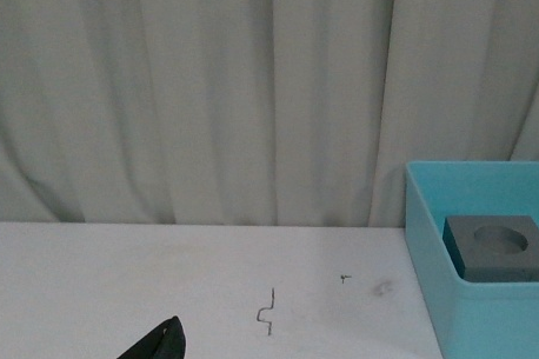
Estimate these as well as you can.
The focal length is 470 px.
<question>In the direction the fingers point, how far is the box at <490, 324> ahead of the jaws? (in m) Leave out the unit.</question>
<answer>0.217</answer>
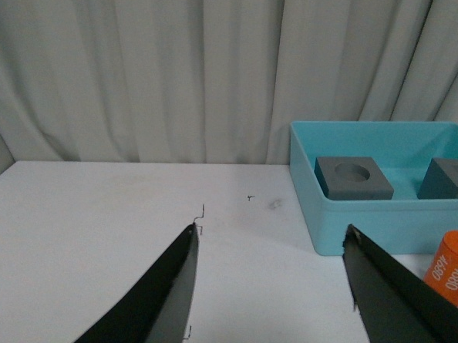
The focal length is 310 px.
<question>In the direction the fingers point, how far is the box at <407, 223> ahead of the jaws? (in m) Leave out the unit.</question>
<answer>0.218</answer>
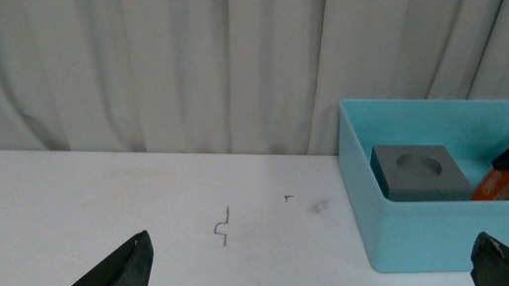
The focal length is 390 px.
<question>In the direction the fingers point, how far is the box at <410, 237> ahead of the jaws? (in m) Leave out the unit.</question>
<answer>0.216</answer>
